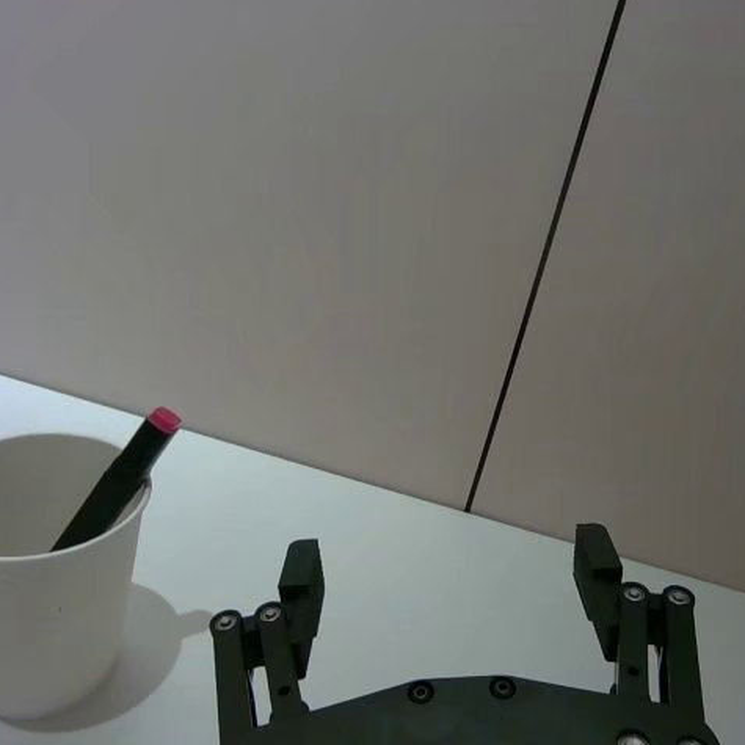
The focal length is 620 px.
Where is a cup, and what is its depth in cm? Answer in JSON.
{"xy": [35, 612], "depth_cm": 24.1}
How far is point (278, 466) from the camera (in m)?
0.49
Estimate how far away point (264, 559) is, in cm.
40.2
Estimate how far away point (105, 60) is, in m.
0.40
